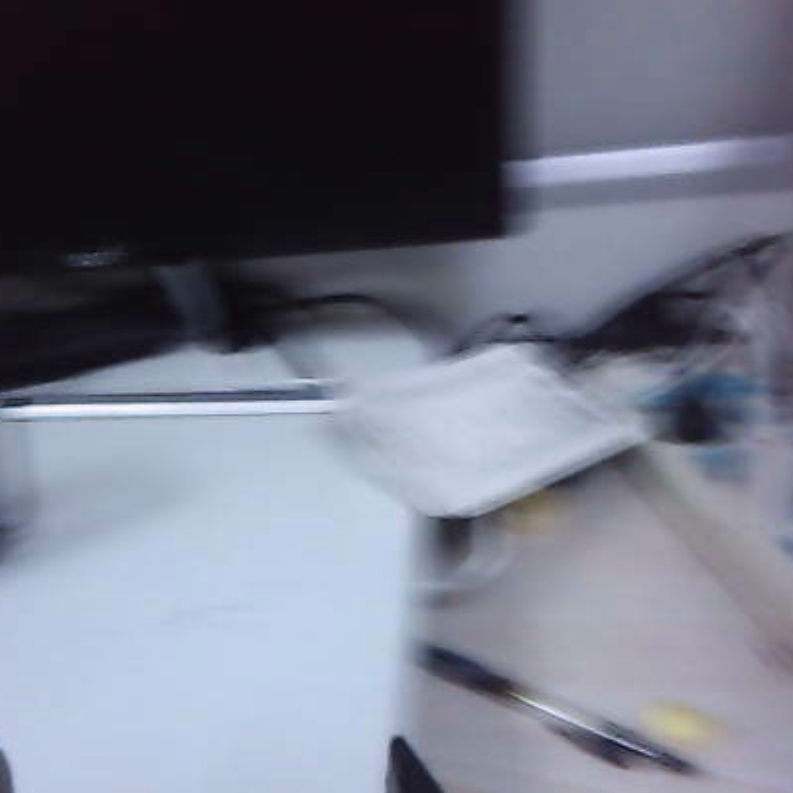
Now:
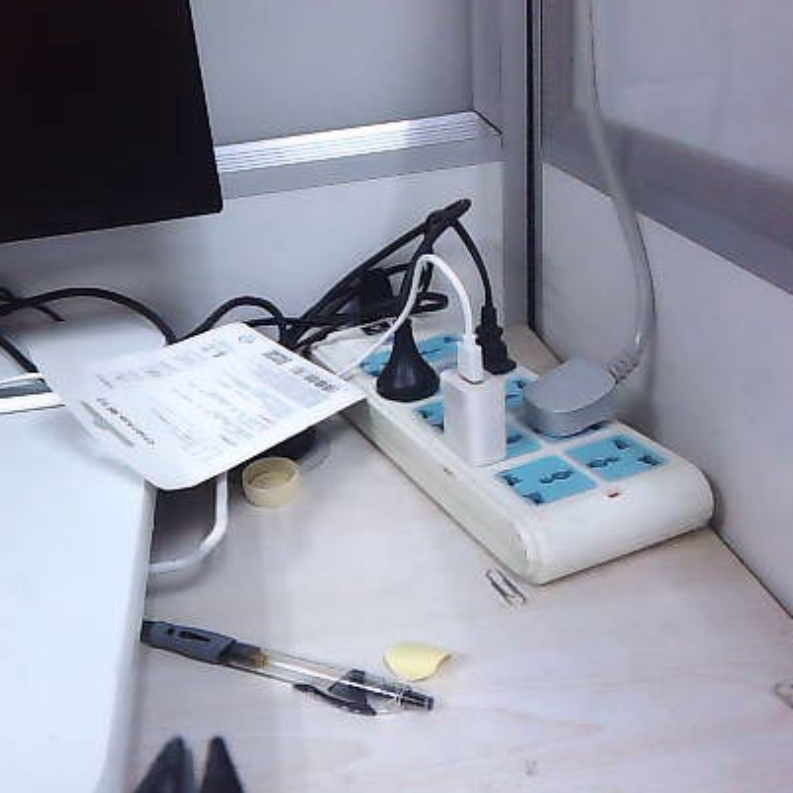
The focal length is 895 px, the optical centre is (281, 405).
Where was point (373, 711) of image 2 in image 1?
[627, 766]
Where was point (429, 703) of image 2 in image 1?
[685, 768]
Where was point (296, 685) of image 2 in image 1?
[548, 726]
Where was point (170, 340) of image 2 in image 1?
[437, 354]
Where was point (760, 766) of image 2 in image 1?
out of view
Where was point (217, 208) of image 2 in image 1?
[502, 235]
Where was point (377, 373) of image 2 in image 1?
[649, 410]
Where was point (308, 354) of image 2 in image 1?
[574, 379]
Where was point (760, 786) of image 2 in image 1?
out of view
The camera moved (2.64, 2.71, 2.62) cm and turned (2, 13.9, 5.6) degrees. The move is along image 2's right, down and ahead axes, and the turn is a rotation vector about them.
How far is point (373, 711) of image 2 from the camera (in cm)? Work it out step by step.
Match in image 1: (627, 766)
Lens distortion: small
Without the rotation = (627, 766) rotated by (-2, -13.9, -5.6) degrees = (430, 755)
Shift in x = 430 − 373 = 57 px
Pixels from centre = 430 − 281 = 149 px
Depth = (focal length × move right − pixels from centre × move ahead) / shift = (895 × 2.64 − 149 × 2.62) / 57 = (2362.8 − 390.38) / 57 = 1972.42 / 57 = 34.6 cm
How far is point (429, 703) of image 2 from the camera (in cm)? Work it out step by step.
Match in image 1: (685, 768)
Lens distortion: small
Without the rotation = (685, 768) rotated by (-2, -13.9, -5.6) degrees = (481, 746)
Shift in x = 481 − 429 = 52 px
Pixels from centre = 481 − 281 = 200 px
Depth = (focal length × move right − pixels from centre × move ahead) / shift = (895 × 2.64 − 200 × 2.62) / 52 = (2362.8 − 524) / 52 = 1838.8 / 52 = 35.4 cm
